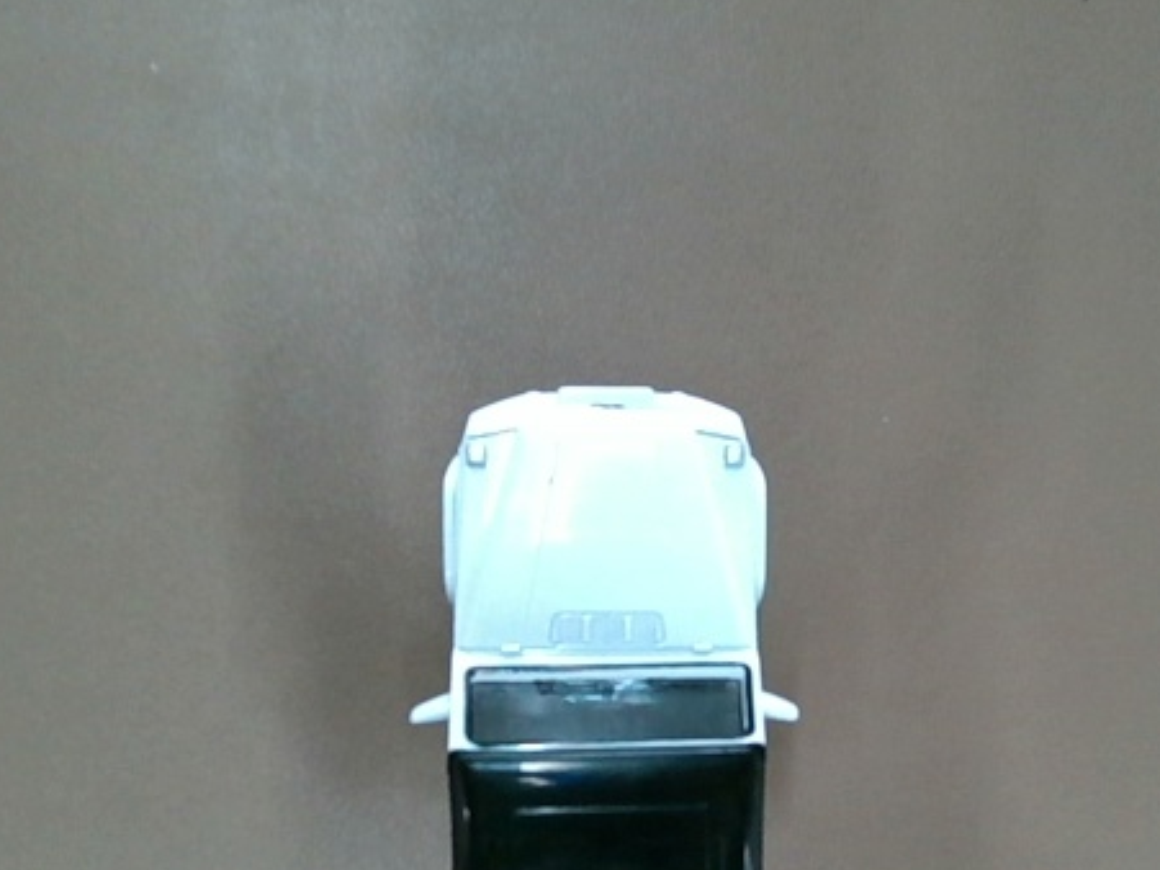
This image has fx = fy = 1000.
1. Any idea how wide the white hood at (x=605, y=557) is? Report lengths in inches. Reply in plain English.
The real width of the white hood at (x=605, y=557) is roughly 2.0 in.
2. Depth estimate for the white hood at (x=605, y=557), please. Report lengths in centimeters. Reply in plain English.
From the viewpoint of this photo, the white hood at (x=605, y=557) is 14.9 cm away.
